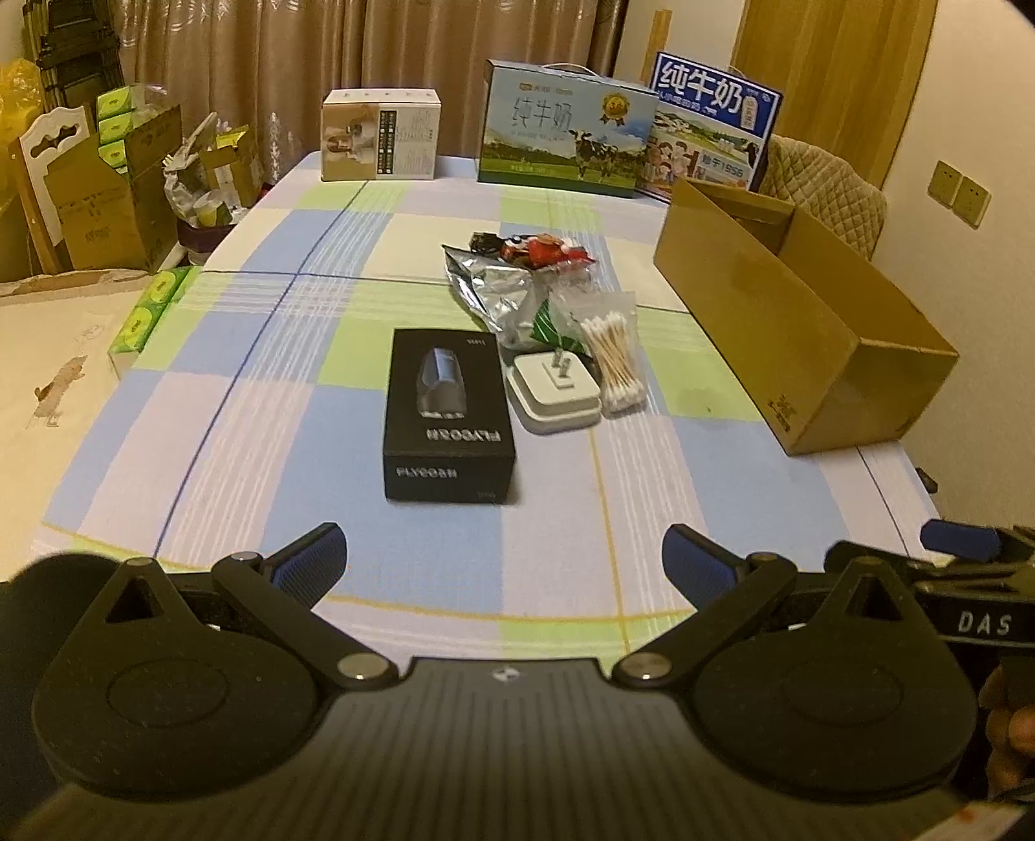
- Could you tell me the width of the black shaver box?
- 76 mm.
